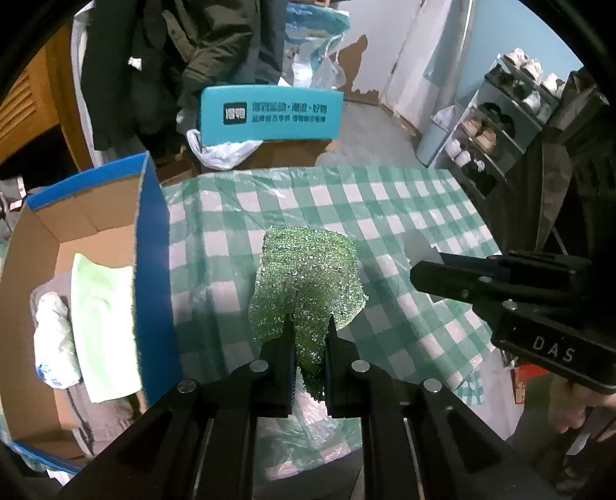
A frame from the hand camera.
Prompt: Compute the depth of pixel (420,104) in camera coordinates. Round it.
Response: ~131 cm.

Prompt: Pixel (181,378) and the green-checked tablecloth at pixel (384,215): which of them is farther from the lens?
Response: The green-checked tablecloth at pixel (384,215).

Prompt: Do you have the glittery green scrub cloth in sight? Answer yes or no.
Response: Yes.

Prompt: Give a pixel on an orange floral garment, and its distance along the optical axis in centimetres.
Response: I can't see the orange floral garment here.

